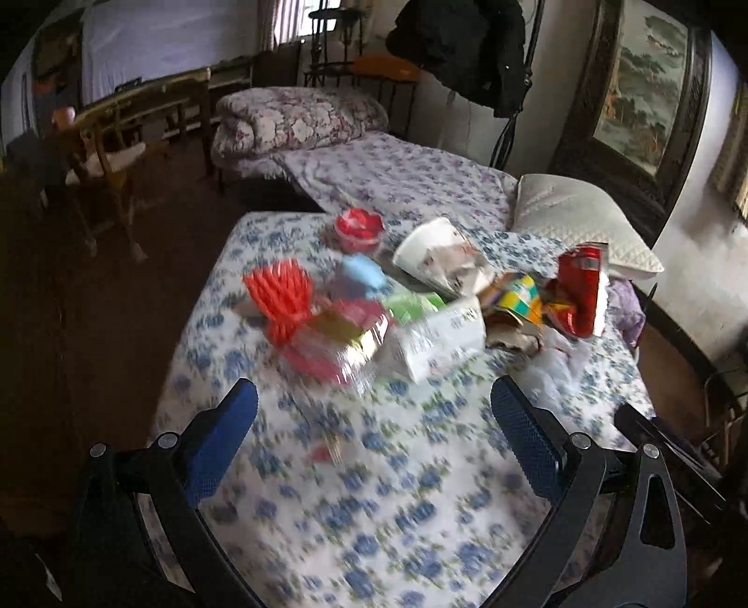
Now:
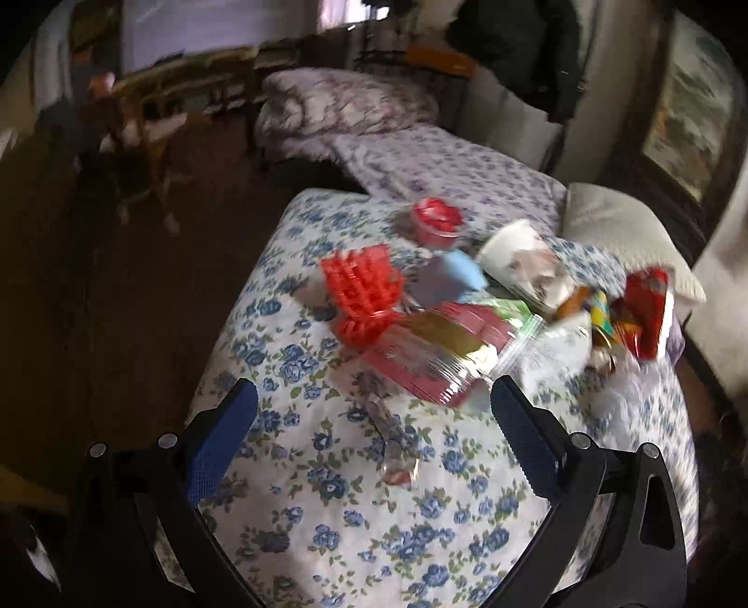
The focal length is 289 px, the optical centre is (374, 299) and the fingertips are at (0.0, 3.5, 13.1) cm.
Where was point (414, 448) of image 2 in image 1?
[335, 429]
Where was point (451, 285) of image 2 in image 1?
[354, 286]
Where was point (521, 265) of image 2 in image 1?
[434, 261]
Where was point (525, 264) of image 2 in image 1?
[440, 258]
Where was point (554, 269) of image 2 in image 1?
[474, 260]
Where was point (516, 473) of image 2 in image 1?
[436, 451]
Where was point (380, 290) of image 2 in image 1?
[291, 296]
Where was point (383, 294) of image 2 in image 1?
[294, 300]
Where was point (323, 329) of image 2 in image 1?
[258, 334]
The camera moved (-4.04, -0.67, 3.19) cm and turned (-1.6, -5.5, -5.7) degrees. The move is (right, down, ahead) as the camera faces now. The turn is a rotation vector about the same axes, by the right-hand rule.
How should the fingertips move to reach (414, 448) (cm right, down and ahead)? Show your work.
Same point in image 1: (335, 429)
Lens distortion: too large to triangulate
Depth by eye ≈ 15.2 cm
Right of the camera ≈ 2.3 cm
Down from the camera ≈ 8.7 cm
Offset = (right, down, depth) - fingertips = (2.3, 8.7, 15.2) - (0.0, 3.5, 13.1) = (2.3, 5.2, 2.1) cm
If I closed now, would that point be between the fingertips? no
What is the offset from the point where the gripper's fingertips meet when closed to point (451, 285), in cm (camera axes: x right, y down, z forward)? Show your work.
Same point in image 1: (354, 286)
Lens distortion: small
With the camera's turn undone = (354, 286) rotated by (1.6, 5.5, 5.7) degrees = (384, 277)
Parallax in x = 384 - 451 = -67 px
Pixels from centre = 384 - 374 = 10 px
Depth = (focal length × move right - pixels from centre × move ahead) / parallax = (289 × (-4.04) - 10 × 3.19) / (-67) = (-1167.56 - 31.9) / (-67) = -1199.46 / (-67) = 17.9 cm
Right of the camera = (x - centre x) × depth / focal length = (451 - 374) × 17.9 / 289 = 4.8 cm
Down from the camera = (y - centre y) × depth / focal length = (285 - 299) × 17.9 / 289 = -0.9 cm
Offset = (right, down, depth) - fingertips = (4.8, -0.9, 17.9) - (0.0, 3.5, 13.1) = (4.8, -4.4, 4.8) cm
If I closed now, would that point be between the fingertips? no
